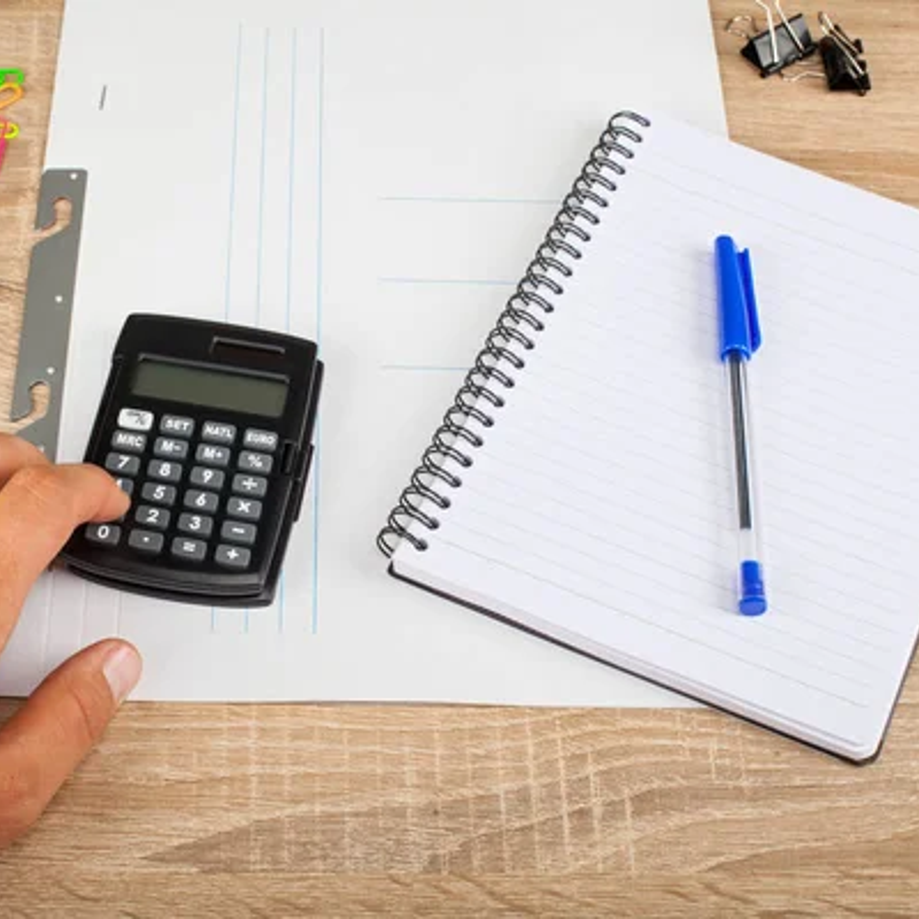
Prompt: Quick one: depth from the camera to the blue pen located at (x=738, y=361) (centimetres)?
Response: About 72 cm

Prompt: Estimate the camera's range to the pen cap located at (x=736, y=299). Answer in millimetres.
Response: About 726 mm

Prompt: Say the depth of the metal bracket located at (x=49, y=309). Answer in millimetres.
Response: About 750 mm

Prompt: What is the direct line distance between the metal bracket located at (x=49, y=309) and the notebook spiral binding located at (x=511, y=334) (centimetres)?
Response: About 18 cm

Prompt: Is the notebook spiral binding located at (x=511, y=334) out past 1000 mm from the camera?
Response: No

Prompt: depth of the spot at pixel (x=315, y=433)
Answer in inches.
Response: About 29 in

